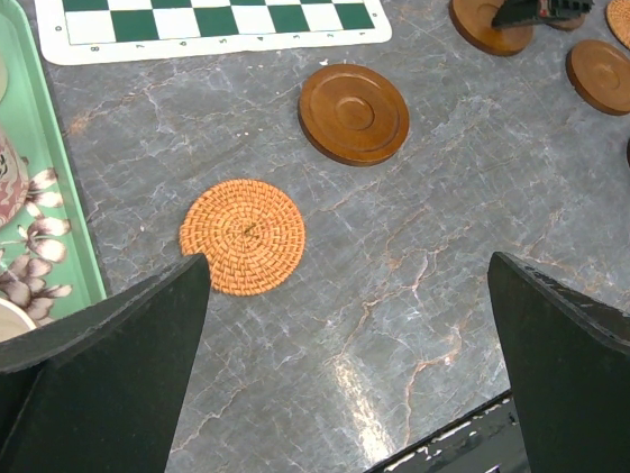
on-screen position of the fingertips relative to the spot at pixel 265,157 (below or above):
below
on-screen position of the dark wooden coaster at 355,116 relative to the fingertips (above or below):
above
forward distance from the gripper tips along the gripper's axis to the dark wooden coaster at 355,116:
11.2 inches
